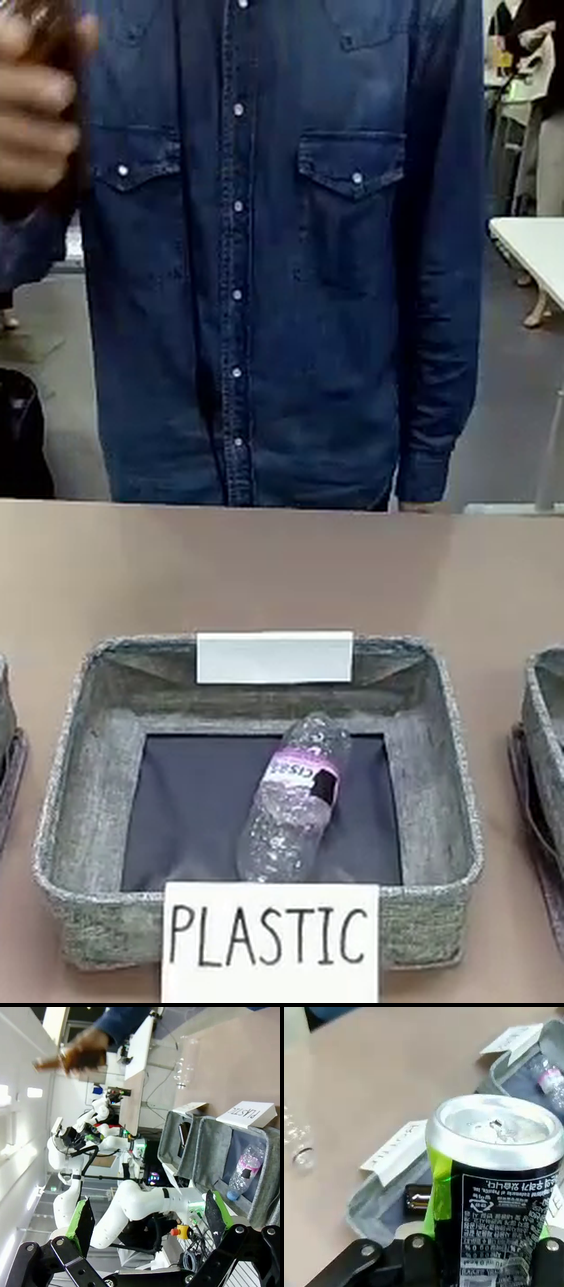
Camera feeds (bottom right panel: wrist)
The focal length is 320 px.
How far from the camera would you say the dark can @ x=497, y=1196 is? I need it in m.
roughly 0.093 metres
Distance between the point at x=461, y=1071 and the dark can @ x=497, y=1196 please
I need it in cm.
roughly 62.4 centimetres
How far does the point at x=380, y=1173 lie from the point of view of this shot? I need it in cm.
roughly 48.5 centimetres
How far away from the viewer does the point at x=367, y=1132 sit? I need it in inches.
roughly 23.6 inches
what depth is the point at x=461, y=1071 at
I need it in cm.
roughly 68.7 centimetres
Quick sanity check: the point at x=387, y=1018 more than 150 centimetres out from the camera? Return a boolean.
false
